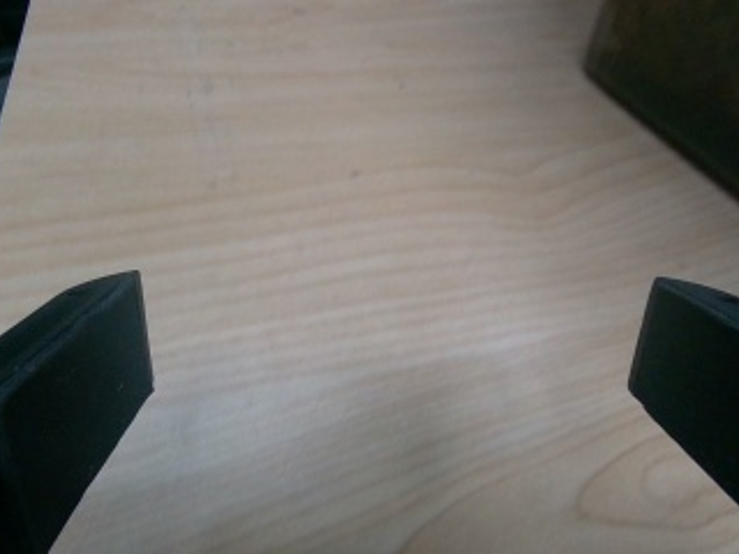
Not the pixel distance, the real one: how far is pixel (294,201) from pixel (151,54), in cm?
12.7 cm
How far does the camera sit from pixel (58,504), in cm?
6.3 cm
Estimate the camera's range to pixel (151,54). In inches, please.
9.4 in
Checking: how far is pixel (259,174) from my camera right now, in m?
0.192 m
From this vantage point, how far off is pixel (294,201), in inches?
7.2 in
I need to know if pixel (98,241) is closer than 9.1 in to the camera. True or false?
true
